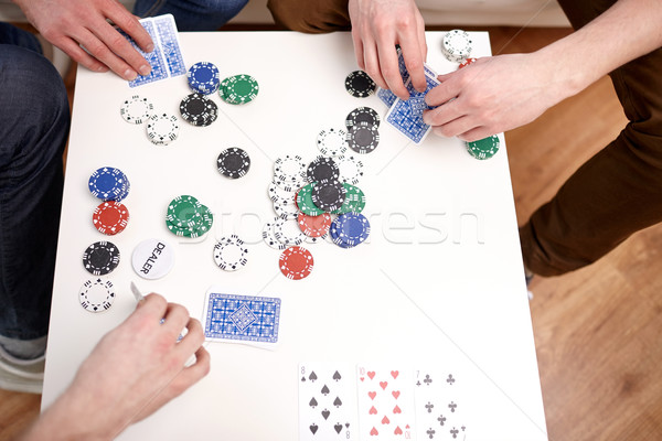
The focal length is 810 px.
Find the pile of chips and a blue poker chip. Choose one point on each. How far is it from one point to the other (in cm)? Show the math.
Pile of chips: at (188, 217), depth ≈ 88.6 cm
Blue poker chip: at (350, 229), depth ≈ 89.1 cm
Offset across the image ≈ 17.9 cm
Depth offset = 89.1 − 88.6 = 0.5 cm
Total distance = √(offset across the image² + depth offset²) = √(17.9² + 0.5²) = 17.9 cm
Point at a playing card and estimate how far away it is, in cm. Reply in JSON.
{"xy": [413, 110], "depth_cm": 94.1}
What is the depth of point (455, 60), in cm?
97.4
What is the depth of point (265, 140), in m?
0.93
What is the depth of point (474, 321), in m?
0.89
